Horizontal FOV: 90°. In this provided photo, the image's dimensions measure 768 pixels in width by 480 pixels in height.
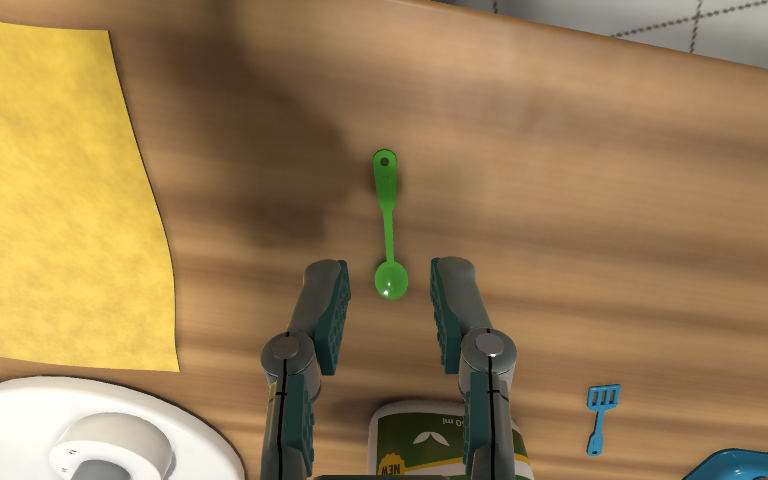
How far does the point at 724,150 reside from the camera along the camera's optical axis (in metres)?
0.166

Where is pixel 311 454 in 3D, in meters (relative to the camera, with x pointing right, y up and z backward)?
(-0.015, -0.046, -0.082)

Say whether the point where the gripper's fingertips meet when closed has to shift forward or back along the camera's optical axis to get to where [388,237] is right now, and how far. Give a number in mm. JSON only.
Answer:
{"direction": "forward", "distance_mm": 70}

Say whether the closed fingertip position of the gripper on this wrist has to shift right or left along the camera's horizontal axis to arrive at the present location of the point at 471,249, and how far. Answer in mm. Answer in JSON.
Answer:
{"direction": "right", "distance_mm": 43}

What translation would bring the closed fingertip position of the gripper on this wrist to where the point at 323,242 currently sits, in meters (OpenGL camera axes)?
(-0.032, 0.017, -0.078)

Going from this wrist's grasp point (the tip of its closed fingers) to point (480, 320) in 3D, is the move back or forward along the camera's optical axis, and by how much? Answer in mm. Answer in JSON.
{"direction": "back", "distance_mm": 20}

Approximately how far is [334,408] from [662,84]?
25.9 cm

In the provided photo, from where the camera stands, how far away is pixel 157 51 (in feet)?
0.494

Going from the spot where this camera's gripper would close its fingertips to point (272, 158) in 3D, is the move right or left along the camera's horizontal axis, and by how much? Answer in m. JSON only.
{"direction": "left", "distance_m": 0.052}

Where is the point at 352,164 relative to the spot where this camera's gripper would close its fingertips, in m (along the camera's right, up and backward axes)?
(-0.016, 0.052, -0.055)

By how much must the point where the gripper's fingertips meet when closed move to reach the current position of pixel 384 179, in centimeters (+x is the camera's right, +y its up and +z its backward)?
(-0.1, 4.5, -5.5)

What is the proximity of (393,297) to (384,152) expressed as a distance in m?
0.080

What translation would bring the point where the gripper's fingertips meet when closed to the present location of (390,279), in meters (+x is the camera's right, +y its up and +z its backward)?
(0.002, -0.003, -0.087)

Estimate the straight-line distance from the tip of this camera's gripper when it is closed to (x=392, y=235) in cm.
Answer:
7.3

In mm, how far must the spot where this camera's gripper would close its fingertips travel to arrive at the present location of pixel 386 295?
89

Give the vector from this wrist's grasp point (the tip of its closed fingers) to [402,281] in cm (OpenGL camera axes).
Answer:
(0.8, -0.4, -8.5)

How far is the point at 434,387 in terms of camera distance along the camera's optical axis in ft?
0.839

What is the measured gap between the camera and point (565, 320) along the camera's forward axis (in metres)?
0.221

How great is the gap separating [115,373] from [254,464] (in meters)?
0.132

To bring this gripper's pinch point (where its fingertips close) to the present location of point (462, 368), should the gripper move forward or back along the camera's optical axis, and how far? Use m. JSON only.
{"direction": "back", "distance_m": 0.026}
